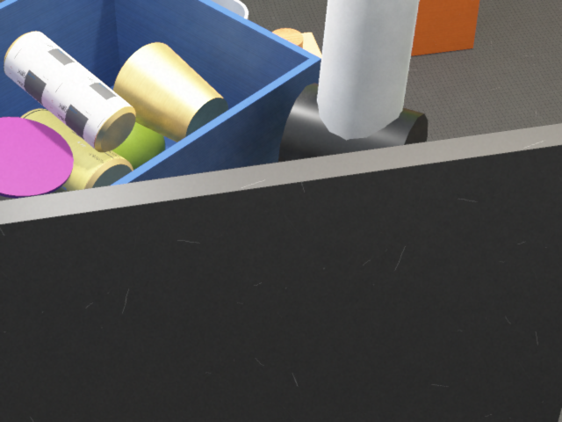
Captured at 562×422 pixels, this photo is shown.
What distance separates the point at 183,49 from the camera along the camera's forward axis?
4.419 feet

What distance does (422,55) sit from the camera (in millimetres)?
2837

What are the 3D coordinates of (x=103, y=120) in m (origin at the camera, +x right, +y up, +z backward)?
(-0.164, 0.083, -1.161)

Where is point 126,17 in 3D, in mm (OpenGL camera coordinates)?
(-170, 213, -1390)

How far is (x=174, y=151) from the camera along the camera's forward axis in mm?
1104

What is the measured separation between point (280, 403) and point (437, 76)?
198.5 centimetres

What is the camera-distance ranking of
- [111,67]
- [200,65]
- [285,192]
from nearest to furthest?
[285,192] < [200,65] < [111,67]

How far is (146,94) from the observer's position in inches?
48.18

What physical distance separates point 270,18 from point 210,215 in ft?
7.37

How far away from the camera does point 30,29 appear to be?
1.31 metres

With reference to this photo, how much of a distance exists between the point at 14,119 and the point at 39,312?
0.48m

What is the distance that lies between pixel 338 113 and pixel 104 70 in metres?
0.42

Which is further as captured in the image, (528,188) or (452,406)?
(452,406)

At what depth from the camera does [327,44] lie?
108.4 centimetres

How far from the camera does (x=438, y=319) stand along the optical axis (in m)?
0.85

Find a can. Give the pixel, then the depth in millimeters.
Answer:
[69, 91], 1175 millimeters

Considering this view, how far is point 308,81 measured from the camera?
3.984 feet

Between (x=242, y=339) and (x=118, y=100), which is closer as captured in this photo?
(x=242, y=339)
